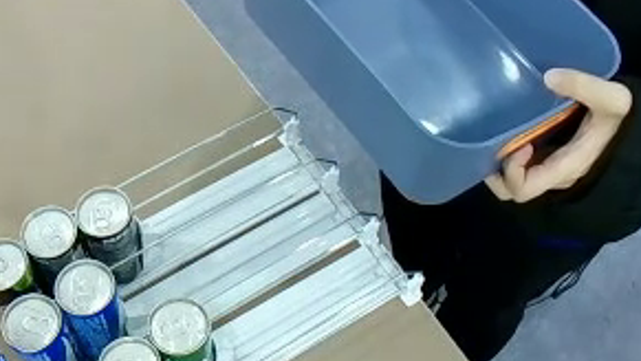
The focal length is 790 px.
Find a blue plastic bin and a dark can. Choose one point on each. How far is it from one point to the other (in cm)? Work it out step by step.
Blue plastic bin: pixel (408, 9), depth: about 65.6 cm
Dark can: pixel (111, 230), depth: about 68.9 cm
Offset in the image plane: about 32.5 cm
Depth offset = 68.9 - 65.6 = 3.3 cm
Total distance = sqrt(offset in the image plane^2 + depth offset^2) = sqrt(32.5^2 + 3.3^2) = 32.7 cm
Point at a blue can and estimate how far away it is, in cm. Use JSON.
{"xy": [31, 324], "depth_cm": 62.9}
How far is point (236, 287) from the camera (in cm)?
80.5
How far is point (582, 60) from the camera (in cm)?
57.6
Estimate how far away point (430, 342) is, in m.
0.797
